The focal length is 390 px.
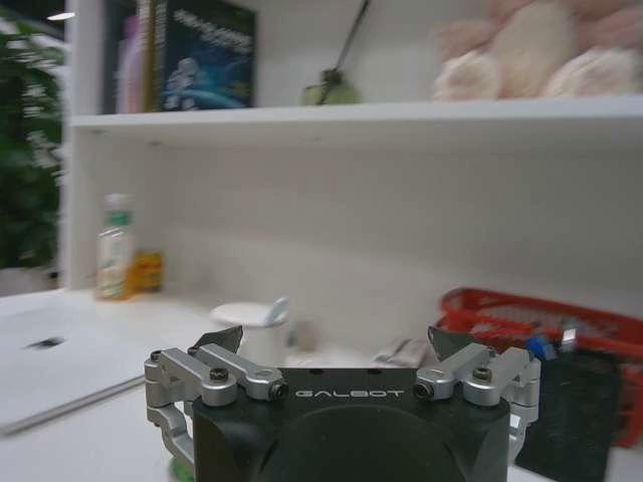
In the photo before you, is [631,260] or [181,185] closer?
[631,260]

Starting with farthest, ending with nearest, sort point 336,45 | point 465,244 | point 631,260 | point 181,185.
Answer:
point 181,185 → point 336,45 → point 465,244 → point 631,260

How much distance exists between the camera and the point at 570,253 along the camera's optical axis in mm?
512

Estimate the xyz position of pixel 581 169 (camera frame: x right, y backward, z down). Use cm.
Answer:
(34.0, -50.1, -9.7)

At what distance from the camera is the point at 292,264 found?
0.751m

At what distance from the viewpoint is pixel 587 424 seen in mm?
299

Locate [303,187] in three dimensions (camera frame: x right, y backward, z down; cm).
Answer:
(-2.4, -72.5, -10.5)

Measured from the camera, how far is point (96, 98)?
2.399 feet

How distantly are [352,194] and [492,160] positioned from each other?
226 millimetres

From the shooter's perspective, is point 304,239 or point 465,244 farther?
point 304,239

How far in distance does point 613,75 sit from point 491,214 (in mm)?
239

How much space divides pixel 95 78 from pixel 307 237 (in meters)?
0.496

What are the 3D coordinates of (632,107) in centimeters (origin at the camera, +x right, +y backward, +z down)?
(24.3, -29.9, -10.5)

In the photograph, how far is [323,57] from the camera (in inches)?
27.48

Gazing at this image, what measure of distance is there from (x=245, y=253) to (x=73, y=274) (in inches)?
12.78

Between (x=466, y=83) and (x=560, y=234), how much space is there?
25.8 cm

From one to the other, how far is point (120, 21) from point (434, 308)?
0.746 m

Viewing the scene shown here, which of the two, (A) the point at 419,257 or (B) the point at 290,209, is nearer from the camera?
(A) the point at 419,257

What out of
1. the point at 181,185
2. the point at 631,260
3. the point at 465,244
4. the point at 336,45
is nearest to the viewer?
the point at 631,260

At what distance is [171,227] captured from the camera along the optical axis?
896mm

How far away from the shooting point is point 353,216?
677 mm

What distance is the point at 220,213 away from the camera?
0.837 m

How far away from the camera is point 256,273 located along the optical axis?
800mm
